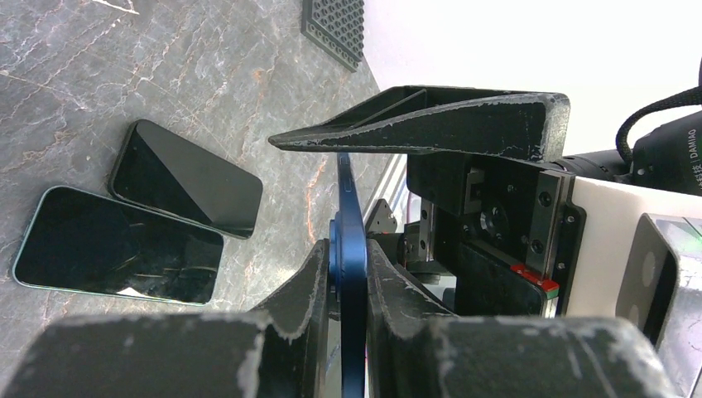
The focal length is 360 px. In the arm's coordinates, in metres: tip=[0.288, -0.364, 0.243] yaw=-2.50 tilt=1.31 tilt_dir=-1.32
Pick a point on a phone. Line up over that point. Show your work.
Phone: at (103, 248)
Where the gripper would land: (116, 261)
Gap right in the picture ≈ -0.011 m
Gap up in the picture ≈ 0.011 m
Picture right, in the arm's axes = (cos(yaw), sin(yaw)) = (cos(-2.50), sin(-2.50)) = (-0.801, -0.598)
Picture up, in the arm's axes = (-sin(yaw), cos(yaw)) = (0.598, -0.801)
Move = gap right × picture right + gap up × picture up = -0.011 × (-0.801, -0.598) + 0.011 × (0.598, -0.801) = (0.015, -0.002) m
Goal = tip + move = (0.288, -0.364) + (0.015, -0.002) = (0.303, -0.366) m
Length of the move = √(0.015² + (-0.002)²) = 0.015 m
Already lined up (within 0.02 m)? 0.015 < 0.02, so yes
